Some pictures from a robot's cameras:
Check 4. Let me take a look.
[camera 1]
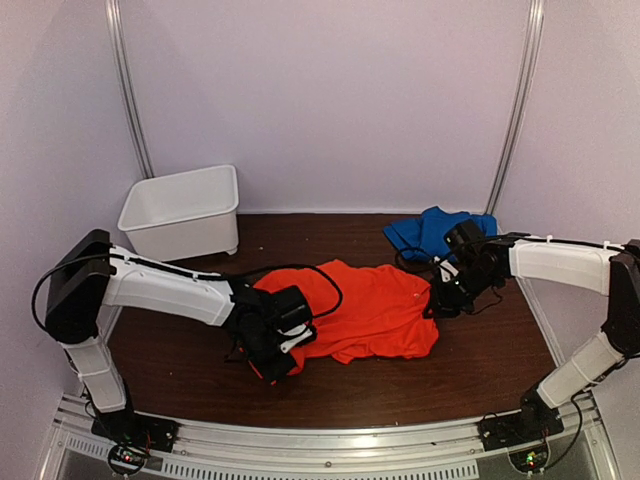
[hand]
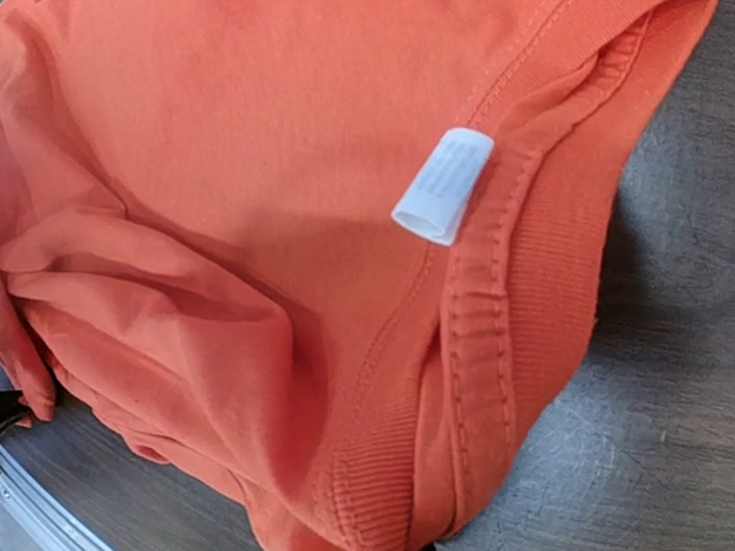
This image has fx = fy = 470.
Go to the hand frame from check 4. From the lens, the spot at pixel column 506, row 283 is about 9.4 cm away.
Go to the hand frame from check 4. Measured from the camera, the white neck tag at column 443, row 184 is 10.2 cm away.
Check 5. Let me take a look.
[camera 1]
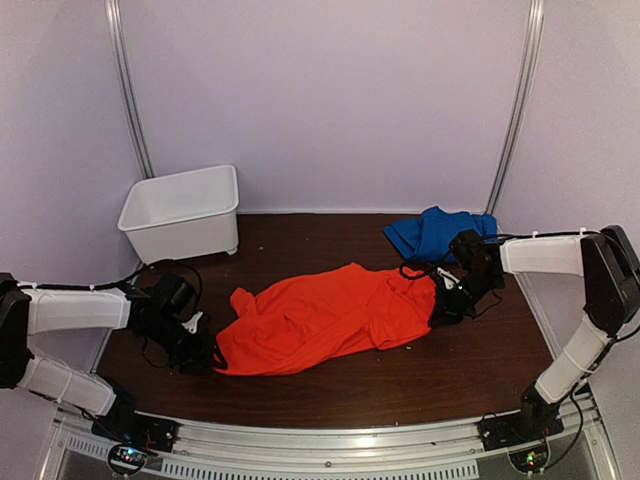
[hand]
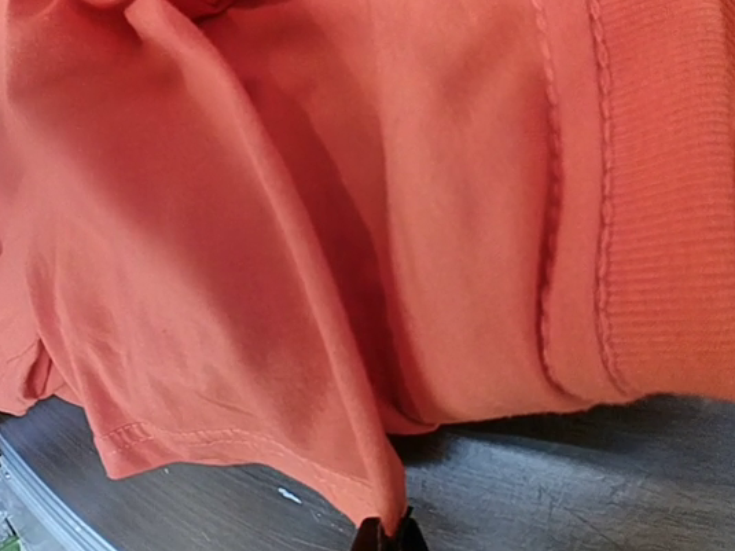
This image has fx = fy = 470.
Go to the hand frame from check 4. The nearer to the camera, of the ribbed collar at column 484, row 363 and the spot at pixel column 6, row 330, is the ribbed collar at column 484, row 363.
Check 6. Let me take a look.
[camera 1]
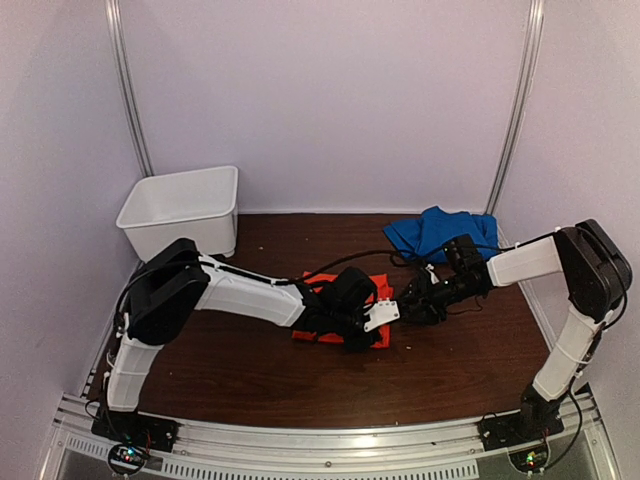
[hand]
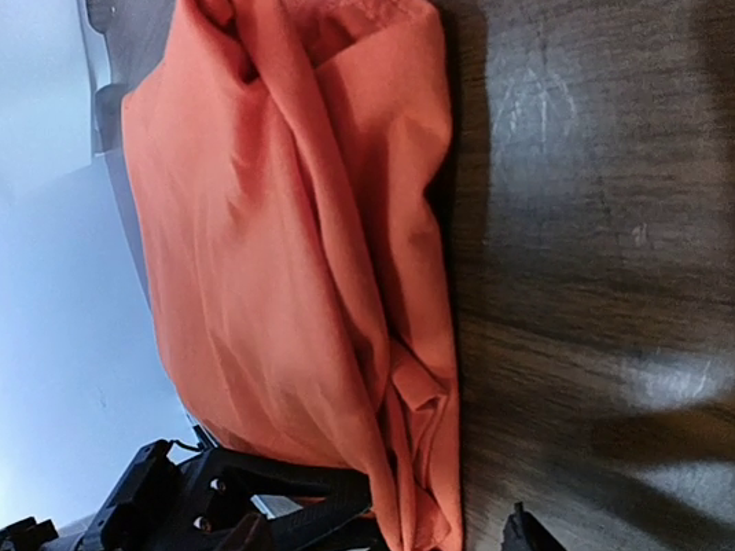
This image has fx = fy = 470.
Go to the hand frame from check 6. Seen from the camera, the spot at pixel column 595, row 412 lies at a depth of 8.2 cm.
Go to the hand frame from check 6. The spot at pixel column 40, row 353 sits 64.6 cm from the camera.
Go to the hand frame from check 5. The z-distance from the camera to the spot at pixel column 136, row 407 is 12.6 cm.
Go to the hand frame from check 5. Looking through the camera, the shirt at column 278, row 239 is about 9.0 cm away.
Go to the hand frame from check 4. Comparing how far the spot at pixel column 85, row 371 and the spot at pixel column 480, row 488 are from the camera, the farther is the spot at pixel column 85, row 371.
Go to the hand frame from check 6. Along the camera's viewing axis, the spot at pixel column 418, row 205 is 9.2 cm out.
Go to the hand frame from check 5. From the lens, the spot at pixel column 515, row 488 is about 10.7 cm away.
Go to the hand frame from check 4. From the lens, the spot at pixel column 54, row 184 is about 22.7 cm away.
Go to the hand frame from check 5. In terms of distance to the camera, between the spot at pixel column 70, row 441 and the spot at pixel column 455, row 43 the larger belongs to the spot at pixel column 70, row 441.
